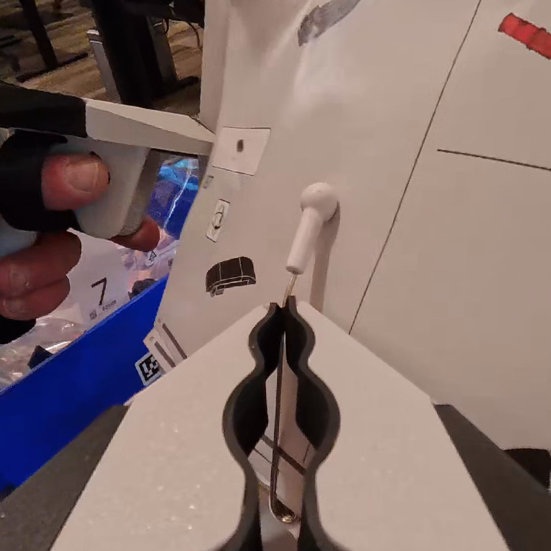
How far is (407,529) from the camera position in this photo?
67 millimetres

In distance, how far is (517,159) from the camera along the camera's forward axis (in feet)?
0.418

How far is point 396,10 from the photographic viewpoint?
0.535 ft

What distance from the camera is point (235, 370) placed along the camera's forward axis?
101 millimetres

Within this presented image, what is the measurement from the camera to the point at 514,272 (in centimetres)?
11.6

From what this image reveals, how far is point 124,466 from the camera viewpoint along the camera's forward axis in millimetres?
78

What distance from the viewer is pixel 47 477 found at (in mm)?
76
